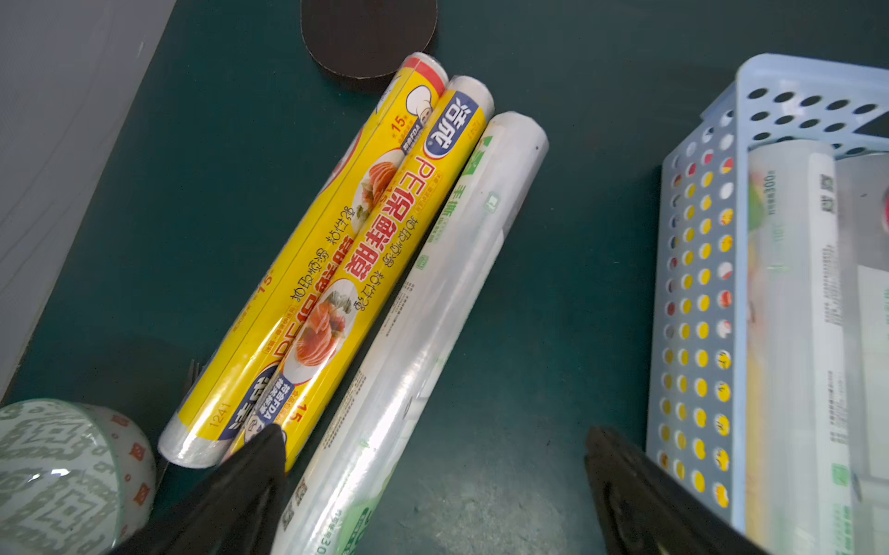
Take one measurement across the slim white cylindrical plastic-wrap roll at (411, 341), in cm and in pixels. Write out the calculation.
Physical size: about 4.4 cm
Edges: (382, 326), (446, 359)
Apparent size = sqrt((446 - 382)^2 + (359 - 326)^2) = 72 px
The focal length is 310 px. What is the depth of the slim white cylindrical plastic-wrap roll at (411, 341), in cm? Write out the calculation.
Distance = focal length * physical size / apparent size = 310 * 4.4 / 72 = 18.9 cm
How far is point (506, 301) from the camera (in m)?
0.23
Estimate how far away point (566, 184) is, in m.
0.25
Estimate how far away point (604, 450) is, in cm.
9.0
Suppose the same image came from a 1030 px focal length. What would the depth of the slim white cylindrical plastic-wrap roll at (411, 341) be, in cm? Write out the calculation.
Distance = focal length * physical size / apparent size = 1030 * 4.4 / 72 = 62.9 cm
